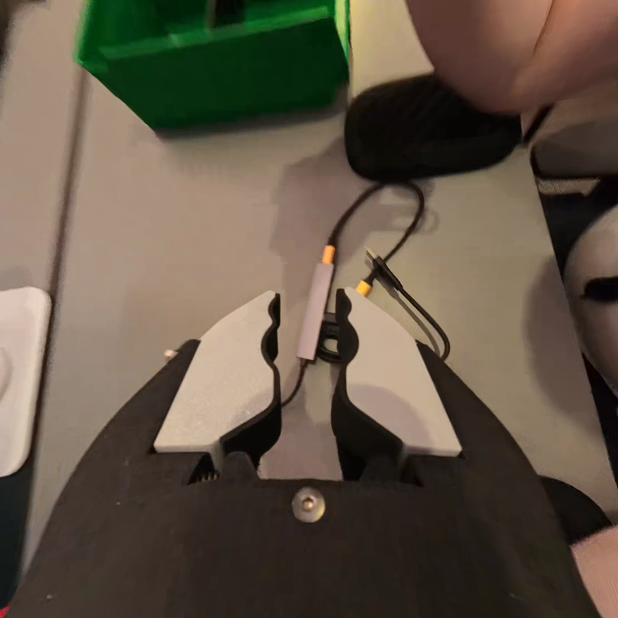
What depth would a depth sensor at the camera report for the spot at (16, 575) (inches)? Round it. Format: JSON
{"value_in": 12}
How far does the spot at (29, 159) lie from the point of view of this shot (inches)? Round it. Format: JSON
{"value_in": 17}
Can you tell how far the spot at (375, 155) is from the camera (inches)? Round it. Format: JSON
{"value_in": 12}
Estimate depth: the spot at (259, 105). Give it in inches. Round it. Format: JSON
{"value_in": 14}
depth of the spot at (614, 387)
Give it in inches. Round it. Format: JSON
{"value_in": 13}
What's the distance to the spot at (233, 455) from the camera position (inches)? Round it. Format: JSON
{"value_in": 2}
At what distance from the camera does the spot at (594, 299) appear (inches)? Round it. Format: JSON
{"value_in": 13}
